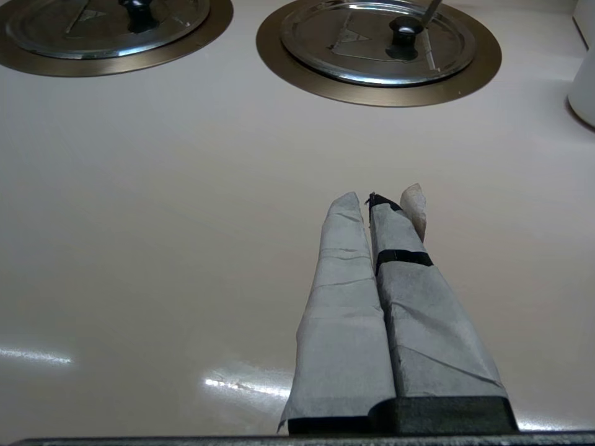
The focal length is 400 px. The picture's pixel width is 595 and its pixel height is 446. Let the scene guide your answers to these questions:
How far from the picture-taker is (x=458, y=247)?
0.942 ft

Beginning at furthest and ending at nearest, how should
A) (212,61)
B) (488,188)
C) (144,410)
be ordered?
1. (212,61)
2. (488,188)
3. (144,410)

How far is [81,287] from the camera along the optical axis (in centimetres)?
27.7

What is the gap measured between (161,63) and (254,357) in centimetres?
35.7

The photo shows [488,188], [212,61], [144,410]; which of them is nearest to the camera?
[144,410]

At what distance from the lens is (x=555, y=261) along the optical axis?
10.81 inches

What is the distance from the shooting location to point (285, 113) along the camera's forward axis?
39.0 centimetres

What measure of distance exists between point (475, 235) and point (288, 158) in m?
0.17

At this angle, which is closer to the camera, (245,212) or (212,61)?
(245,212)

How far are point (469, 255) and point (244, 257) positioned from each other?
163 millimetres

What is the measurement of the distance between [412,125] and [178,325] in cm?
27.5

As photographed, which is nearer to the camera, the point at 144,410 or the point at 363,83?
the point at 144,410

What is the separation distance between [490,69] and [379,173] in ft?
0.76

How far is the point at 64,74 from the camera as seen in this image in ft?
1.44

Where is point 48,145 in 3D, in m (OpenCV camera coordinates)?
(-0.215, -0.067, 0.365)

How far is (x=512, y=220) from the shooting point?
0.988 ft

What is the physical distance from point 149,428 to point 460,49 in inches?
19.33

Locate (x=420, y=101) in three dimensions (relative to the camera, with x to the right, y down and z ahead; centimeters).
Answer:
(12.8, -12.6, 40.3)

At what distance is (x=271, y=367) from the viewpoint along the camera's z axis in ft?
0.78

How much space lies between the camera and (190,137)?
36.6cm

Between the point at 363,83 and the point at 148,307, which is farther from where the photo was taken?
the point at 363,83

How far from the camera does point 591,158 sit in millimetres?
343

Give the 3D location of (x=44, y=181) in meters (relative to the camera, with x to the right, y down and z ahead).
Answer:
(-0.201, -0.033, 0.336)
